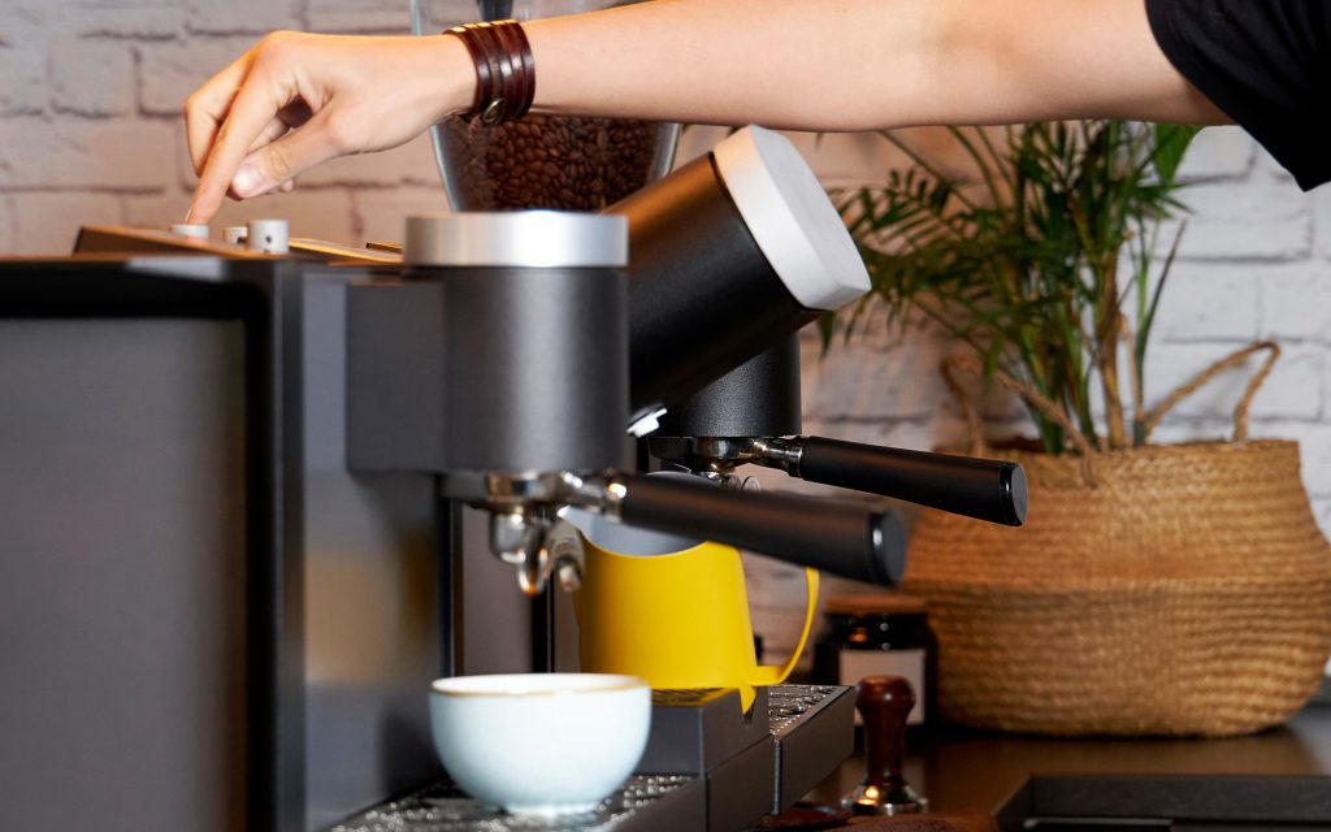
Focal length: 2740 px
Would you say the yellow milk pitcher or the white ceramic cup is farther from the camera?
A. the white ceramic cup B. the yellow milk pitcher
B

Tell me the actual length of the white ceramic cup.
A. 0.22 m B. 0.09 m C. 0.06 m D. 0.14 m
B

